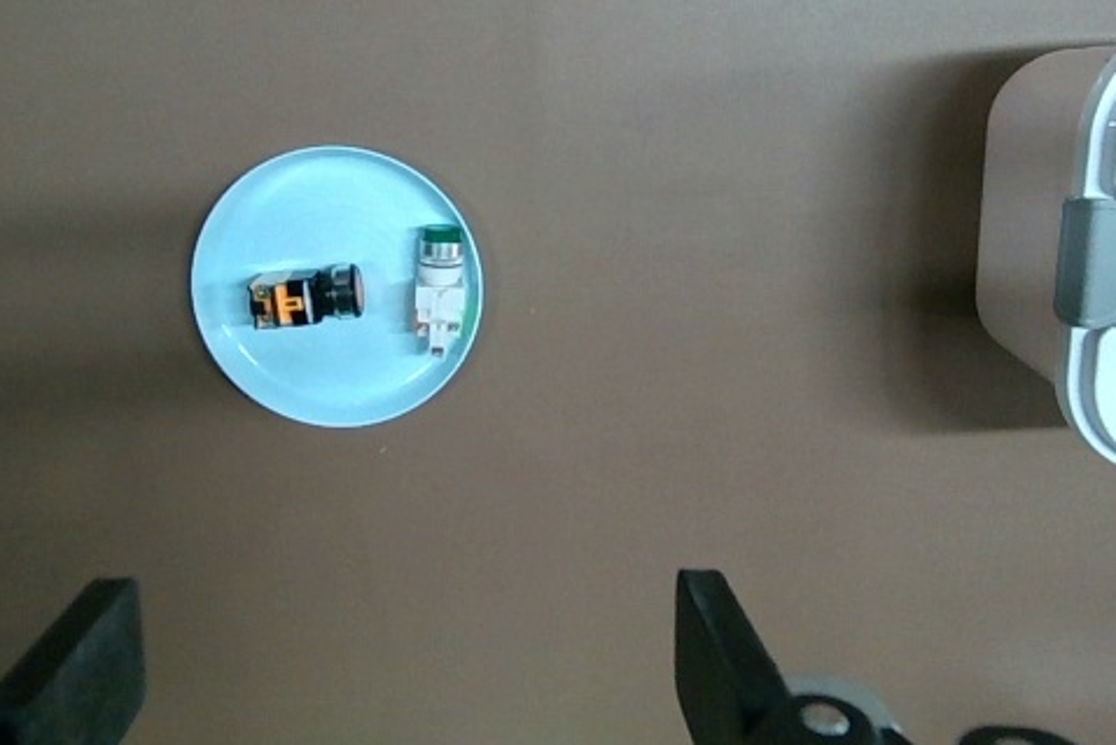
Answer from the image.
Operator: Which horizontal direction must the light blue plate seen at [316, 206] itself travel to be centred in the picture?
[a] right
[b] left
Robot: a
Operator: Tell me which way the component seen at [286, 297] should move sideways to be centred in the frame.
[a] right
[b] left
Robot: a
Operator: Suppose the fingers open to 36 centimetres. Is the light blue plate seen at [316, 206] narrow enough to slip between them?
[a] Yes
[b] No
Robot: a
